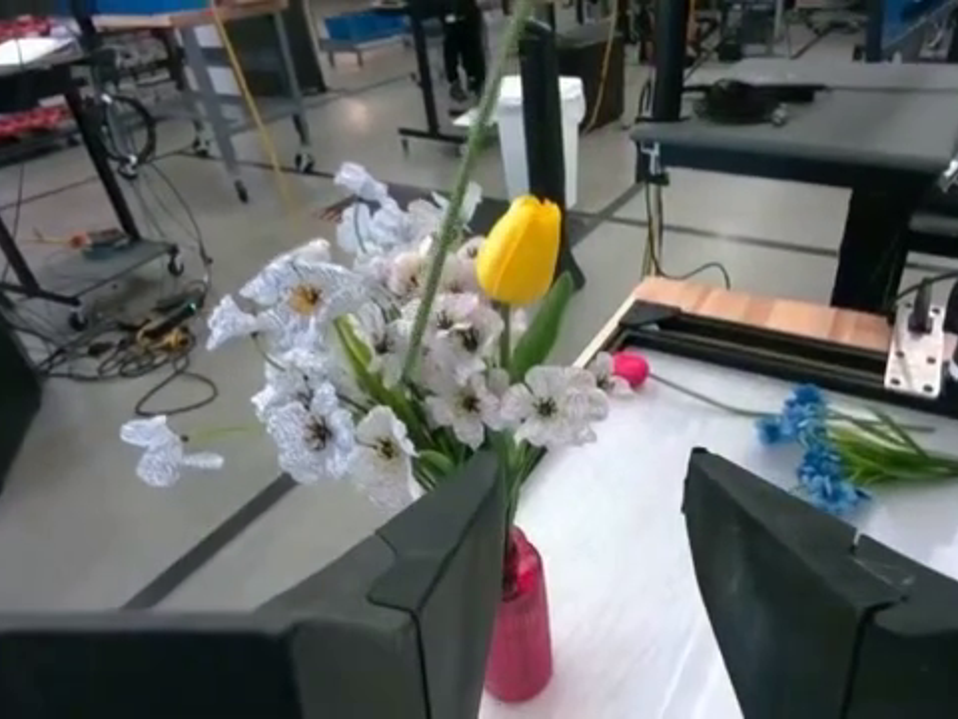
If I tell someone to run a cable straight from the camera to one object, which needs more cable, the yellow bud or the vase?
the vase

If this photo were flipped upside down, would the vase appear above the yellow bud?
yes

